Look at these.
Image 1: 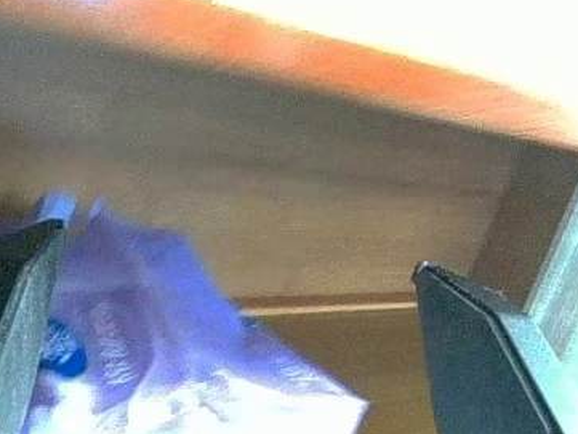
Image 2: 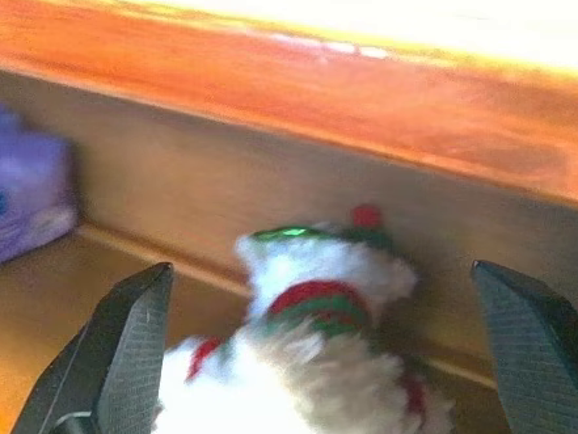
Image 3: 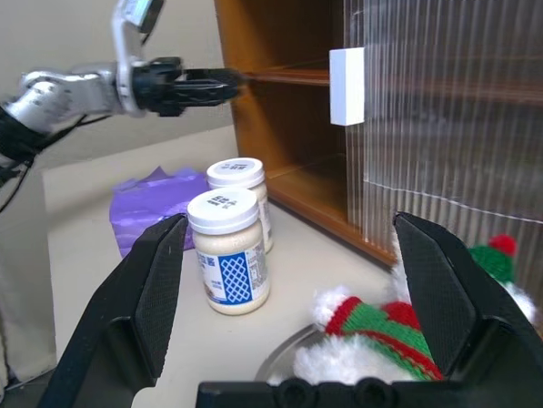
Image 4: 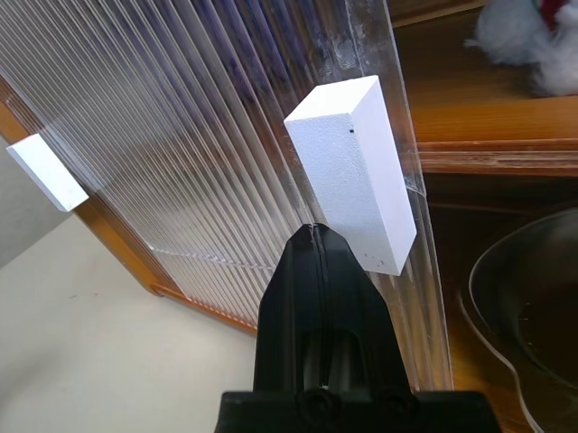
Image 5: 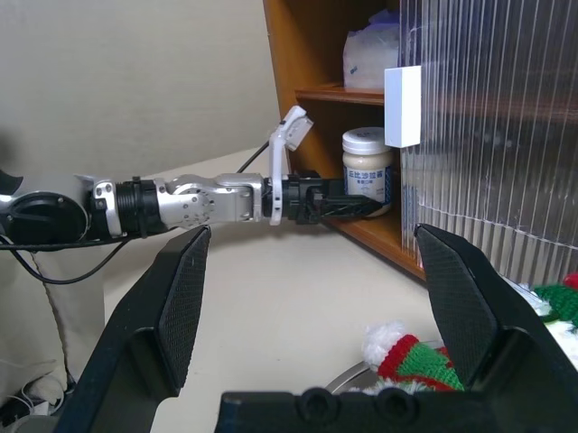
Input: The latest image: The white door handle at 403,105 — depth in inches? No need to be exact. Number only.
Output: 10
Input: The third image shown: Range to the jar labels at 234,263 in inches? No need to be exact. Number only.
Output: 11
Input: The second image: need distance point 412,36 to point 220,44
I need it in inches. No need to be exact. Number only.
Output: 1
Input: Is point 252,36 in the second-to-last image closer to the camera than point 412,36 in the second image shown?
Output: No.
